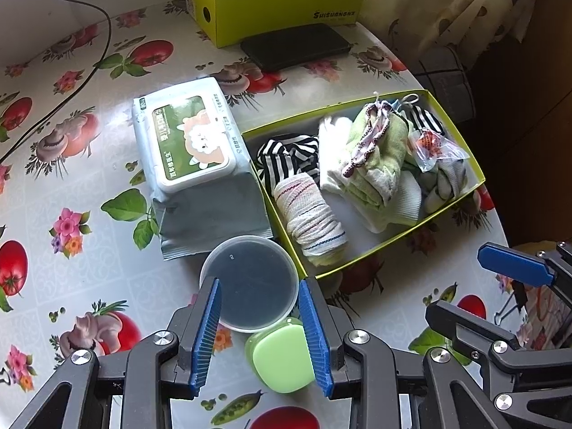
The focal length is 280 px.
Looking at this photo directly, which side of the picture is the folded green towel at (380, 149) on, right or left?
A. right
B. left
A.

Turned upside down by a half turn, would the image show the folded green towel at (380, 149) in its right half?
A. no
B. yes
A.

